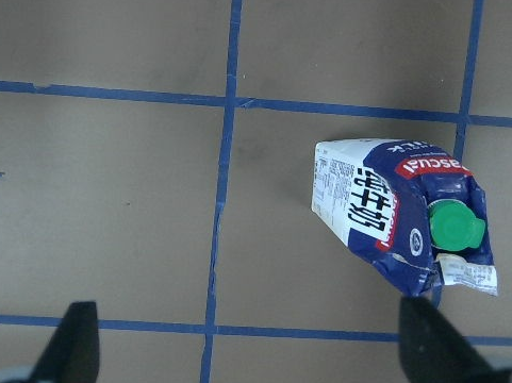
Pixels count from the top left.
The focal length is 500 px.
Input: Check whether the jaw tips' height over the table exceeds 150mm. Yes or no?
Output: yes
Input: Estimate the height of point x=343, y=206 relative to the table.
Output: 92mm
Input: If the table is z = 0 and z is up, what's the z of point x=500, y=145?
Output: 0mm
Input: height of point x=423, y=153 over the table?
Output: 150mm
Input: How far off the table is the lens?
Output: 488mm
